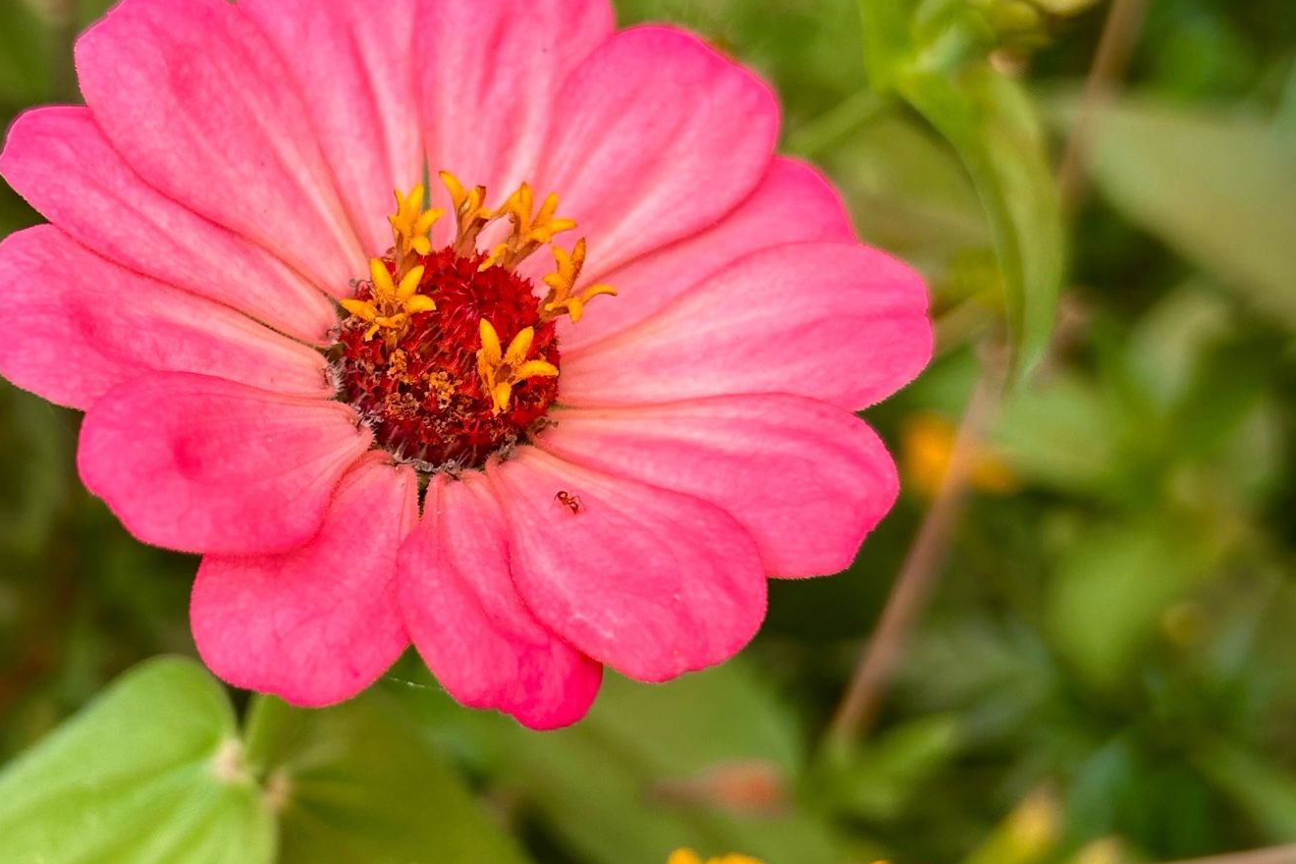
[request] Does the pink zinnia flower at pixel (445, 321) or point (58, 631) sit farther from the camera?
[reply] Point (58, 631)
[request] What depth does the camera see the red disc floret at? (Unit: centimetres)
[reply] Around 17.0 centimeters
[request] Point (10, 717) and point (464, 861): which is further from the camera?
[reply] Point (10, 717)
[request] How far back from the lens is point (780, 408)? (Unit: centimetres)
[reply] Around 15.6 centimeters
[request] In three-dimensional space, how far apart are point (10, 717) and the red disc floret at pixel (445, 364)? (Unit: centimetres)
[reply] Around 8.6 centimeters
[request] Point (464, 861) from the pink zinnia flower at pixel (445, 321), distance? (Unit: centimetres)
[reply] Around 4.0 centimeters
